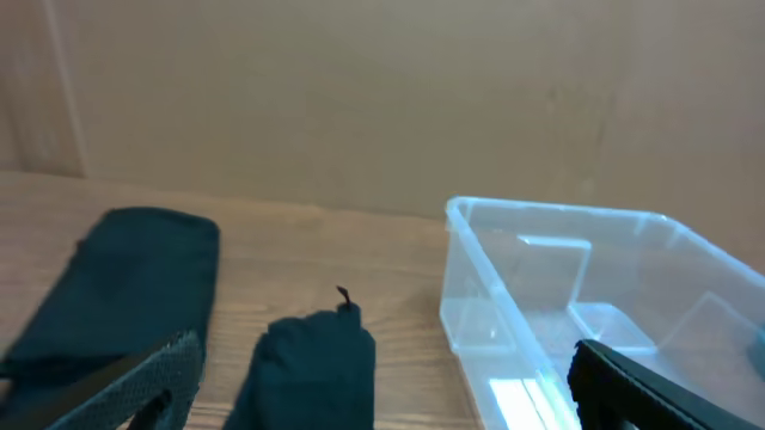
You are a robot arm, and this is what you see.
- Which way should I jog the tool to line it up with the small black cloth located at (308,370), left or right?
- Left!
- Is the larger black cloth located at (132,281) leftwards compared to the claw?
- Yep
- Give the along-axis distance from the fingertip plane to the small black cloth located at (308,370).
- Close to 15 cm.
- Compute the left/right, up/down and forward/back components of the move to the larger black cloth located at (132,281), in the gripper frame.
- You'd move 23 cm left, 14 cm down and 22 cm forward.
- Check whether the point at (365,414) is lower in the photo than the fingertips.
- Yep.
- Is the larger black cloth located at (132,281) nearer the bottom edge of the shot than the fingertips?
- Nope.
